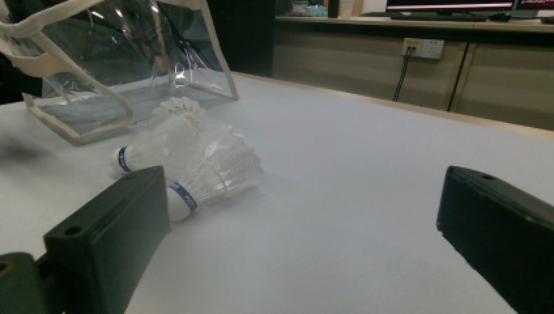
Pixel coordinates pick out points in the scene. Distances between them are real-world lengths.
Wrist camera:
Length of the straight line joining pixel (56, 191) and pixel (71, 157)? 6.6 cm.
Which has more distance from the camera: pixel (264, 13) or pixel (56, 191)? Pixel (264, 13).
what depth is pixel (414, 43) at 135.0 cm.
Is the gap between the camera and pixel (144, 26) smaller than 22 cm? No.
